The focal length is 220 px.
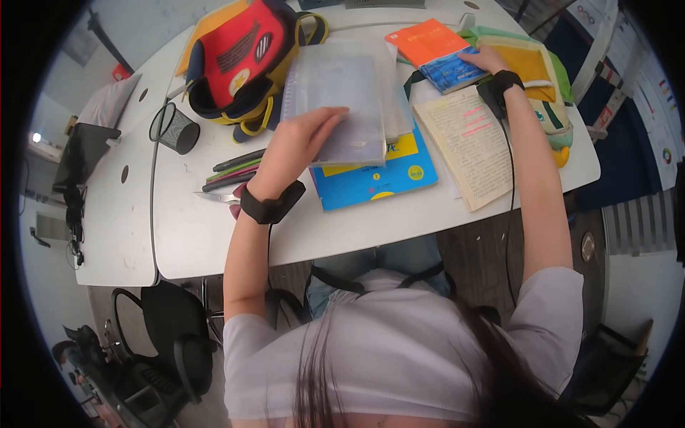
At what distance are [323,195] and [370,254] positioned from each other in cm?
31.0

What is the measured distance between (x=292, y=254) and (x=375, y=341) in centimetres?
19.2

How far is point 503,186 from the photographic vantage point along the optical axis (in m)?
0.319

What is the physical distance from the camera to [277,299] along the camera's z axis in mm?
461

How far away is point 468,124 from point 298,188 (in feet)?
1.019

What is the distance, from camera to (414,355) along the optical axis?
0.162 metres

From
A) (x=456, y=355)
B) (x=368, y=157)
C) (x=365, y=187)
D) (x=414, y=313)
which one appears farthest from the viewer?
(x=365, y=187)

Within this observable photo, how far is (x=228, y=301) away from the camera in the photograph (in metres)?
0.273

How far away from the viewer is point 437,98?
345 millimetres

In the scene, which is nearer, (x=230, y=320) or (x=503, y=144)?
(x=230, y=320)

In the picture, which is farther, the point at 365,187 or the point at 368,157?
the point at 365,187

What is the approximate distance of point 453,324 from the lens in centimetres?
19.0

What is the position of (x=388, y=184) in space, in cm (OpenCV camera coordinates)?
(4.6, -3.9, 32.1)

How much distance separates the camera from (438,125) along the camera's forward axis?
34.1 cm

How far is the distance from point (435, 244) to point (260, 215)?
1.456 feet

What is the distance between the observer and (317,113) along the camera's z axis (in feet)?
0.753

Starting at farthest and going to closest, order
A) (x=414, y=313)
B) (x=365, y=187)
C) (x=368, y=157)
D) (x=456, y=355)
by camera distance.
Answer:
(x=365, y=187), (x=368, y=157), (x=414, y=313), (x=456, y=355)

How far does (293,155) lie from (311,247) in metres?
0.152

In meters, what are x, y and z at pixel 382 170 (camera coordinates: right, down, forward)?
(0.038, -0.061, 0.325)

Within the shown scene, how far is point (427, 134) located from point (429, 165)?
2.57 inches

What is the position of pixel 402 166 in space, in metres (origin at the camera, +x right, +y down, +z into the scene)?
(0.069, -0.068, 0.324)

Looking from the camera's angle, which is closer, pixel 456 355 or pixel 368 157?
pixel 456 355

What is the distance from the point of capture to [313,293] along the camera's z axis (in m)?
0.521
